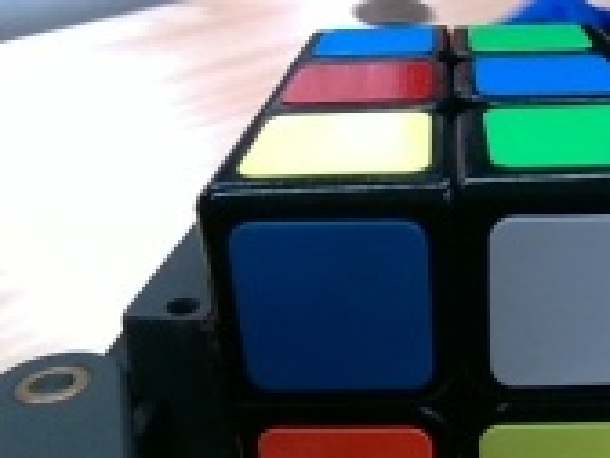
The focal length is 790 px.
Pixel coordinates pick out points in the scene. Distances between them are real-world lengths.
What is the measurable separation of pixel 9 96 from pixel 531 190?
0.390 metres

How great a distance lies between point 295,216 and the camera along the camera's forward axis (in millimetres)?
64

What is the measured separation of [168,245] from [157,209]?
0.024 metres

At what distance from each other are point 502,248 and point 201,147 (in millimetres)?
316

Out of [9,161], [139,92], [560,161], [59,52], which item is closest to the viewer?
[560,161]

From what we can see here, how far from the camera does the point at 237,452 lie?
0.078m

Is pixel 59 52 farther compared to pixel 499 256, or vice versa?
pixel 59 52

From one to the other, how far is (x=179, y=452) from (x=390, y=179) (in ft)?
0.120

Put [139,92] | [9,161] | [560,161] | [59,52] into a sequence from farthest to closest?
[59,52] → [139,92] → [9,161] → [560,161]

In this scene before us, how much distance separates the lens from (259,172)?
6.7cm

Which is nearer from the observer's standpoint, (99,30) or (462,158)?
(462,158)

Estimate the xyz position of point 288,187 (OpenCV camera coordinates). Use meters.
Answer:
(-0.001, -0.003, 0.064)

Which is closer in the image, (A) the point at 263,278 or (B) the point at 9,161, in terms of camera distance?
(A) the point at 263,278

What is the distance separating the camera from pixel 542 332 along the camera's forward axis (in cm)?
6.5

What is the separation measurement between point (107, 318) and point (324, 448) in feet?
0.739

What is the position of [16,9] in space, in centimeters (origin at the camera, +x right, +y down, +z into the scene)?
(-65.3, -51.0, 196.5)

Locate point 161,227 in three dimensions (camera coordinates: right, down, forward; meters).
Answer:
(-0.055, -0.001, 0.327)

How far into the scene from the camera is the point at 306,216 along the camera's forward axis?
0.210 ft

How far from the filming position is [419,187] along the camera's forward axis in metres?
0.062

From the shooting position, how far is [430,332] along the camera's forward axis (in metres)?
0.066

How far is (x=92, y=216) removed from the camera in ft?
1.097

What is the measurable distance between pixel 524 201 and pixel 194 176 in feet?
0.984

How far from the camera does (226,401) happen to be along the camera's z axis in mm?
76
